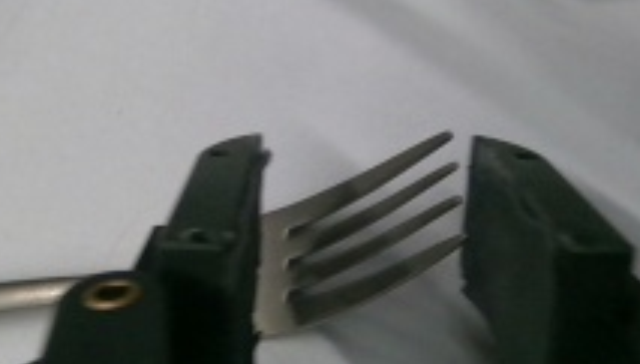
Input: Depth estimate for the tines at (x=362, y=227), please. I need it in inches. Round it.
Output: It's roughly 5 inches from the lens.
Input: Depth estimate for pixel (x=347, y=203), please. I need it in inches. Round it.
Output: It's roughly 5 inches from the lens.
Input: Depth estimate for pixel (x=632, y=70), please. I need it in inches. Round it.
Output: It's roughly 5 inches from the lens.
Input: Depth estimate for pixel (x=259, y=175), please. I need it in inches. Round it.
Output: It's roughly 4 inches from the lens.
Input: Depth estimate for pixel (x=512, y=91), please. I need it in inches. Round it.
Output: It's roughly 5 inches from the lens.
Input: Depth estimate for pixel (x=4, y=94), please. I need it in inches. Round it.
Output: It's roughly 7 inches from the lens.
